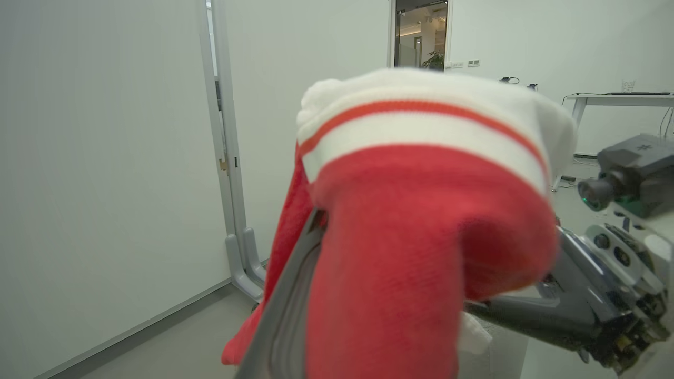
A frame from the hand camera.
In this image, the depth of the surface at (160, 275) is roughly 73 cm.
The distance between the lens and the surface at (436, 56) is 452 cm.
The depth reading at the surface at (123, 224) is 64 cm.
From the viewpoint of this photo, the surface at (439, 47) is 444 cm away.
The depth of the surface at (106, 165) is 60 cm.
